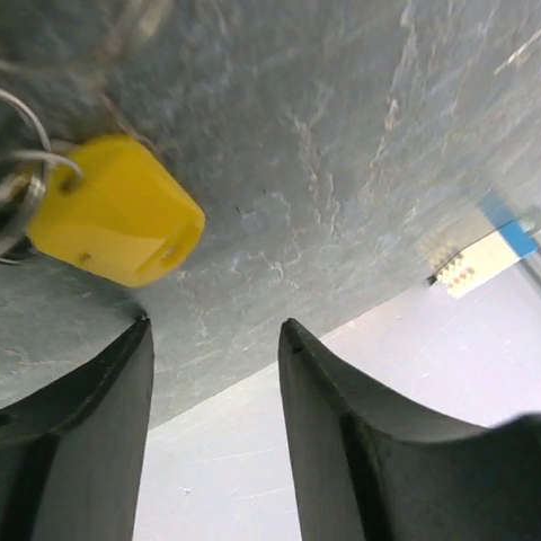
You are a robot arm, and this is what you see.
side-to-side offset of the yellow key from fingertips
Left by 1.5cm.

